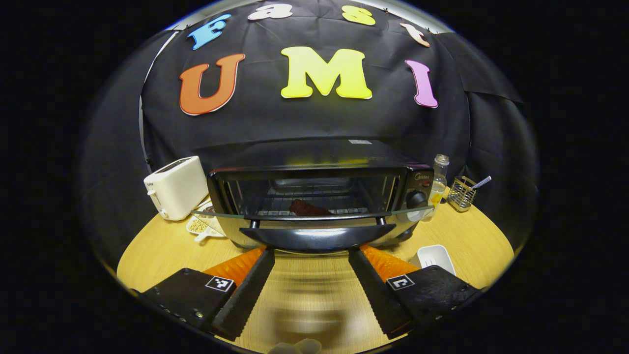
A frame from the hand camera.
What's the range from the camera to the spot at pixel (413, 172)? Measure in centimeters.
17.5 cm

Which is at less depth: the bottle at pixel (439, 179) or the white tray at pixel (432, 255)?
The white tray

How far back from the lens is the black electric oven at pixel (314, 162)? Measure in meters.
0.193 m

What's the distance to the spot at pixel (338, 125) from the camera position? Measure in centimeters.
51.8 cm

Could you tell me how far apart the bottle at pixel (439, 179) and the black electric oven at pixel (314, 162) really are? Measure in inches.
11.7 in

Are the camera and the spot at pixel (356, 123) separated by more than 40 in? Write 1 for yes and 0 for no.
0

